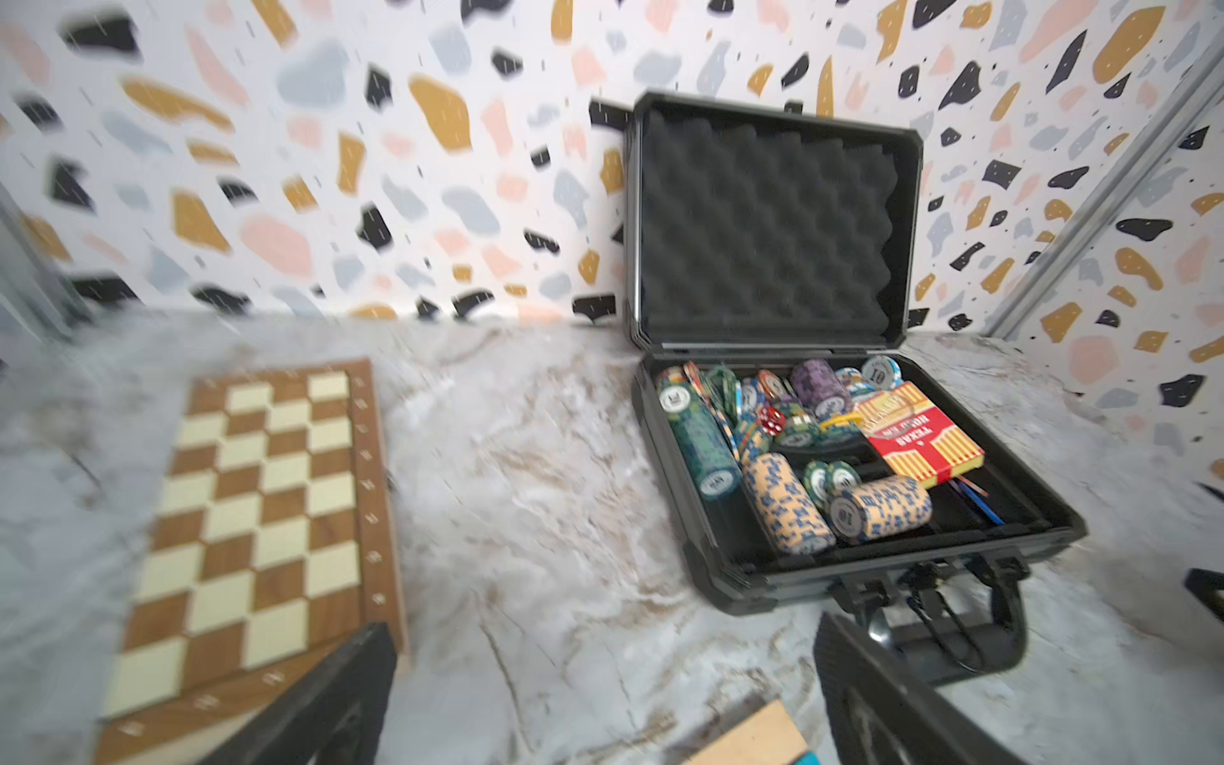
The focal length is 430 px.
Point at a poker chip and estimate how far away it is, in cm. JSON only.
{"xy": [881, 370], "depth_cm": 43.3}
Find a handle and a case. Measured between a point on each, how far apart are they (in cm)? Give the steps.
Handle: at (950, 651), depth ≈ 27.2 cm
Case: at (771, 213), depth ≈ 43.9 cm
Difference across the image ≈ 33.1 cm
Depth difference = 43.9 − 27.2 = 16.7 cm
Straight-line distance = √(difference across the image² + depth difference²) = √(33.1² + 16.7²) = 37.1 cm
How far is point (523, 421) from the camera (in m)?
0.387
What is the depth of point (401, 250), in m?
0.444
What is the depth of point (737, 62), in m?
0.408
